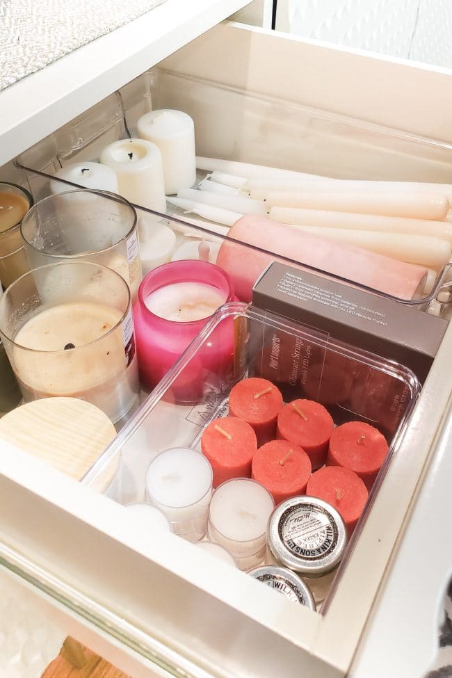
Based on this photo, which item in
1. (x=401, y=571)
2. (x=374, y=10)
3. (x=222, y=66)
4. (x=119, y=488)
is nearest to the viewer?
(x=401, y=571)

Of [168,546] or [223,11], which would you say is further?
[223,11]

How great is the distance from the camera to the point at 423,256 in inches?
26.0

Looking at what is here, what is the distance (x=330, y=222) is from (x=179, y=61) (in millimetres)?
336

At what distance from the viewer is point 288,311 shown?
22.5 inches

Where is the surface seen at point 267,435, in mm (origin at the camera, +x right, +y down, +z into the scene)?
(43, 100, 605)

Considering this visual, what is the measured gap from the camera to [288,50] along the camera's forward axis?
2.47ft

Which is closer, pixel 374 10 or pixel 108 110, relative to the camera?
pixel 108 110

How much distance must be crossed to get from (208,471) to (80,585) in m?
0.17

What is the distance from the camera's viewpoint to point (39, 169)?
2.47 feet

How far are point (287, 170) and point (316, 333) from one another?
1.19 ft

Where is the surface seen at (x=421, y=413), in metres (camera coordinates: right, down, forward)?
(0.12, 0.04, 0.35)

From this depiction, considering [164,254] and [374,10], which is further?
[374,10]

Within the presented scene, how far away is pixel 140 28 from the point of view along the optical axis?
0.57 meters

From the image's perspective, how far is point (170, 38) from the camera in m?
0.58

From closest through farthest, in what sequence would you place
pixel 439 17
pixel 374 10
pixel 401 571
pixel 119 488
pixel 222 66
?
pixel 401 571
pixel 119 488
pixel 222 66
pixel 374 10
pixel 439 17

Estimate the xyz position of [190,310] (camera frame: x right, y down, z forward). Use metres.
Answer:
(-0.04, -0.03, 0.67)

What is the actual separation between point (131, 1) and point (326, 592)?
603 mm

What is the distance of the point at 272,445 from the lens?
559 millimetres

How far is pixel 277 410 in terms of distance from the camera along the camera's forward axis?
23.5 inches

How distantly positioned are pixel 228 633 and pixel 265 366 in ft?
1.12

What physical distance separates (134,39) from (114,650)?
1.73ft

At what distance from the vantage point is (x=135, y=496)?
542 millimetres
